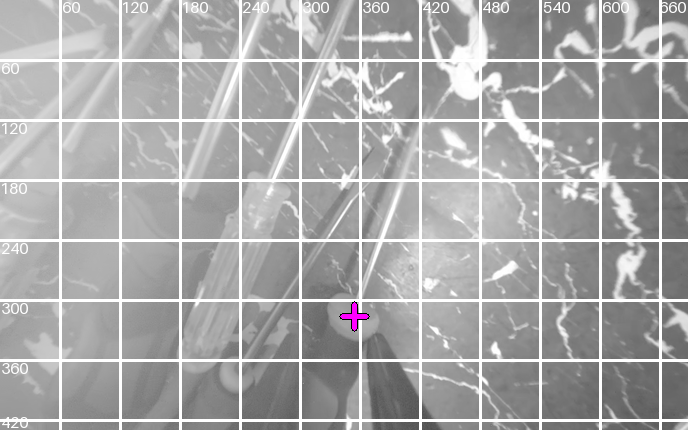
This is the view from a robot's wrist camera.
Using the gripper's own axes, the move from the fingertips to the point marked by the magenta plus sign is 0.2 inches to the right, 0.6 inches up and 0.0 inches back.
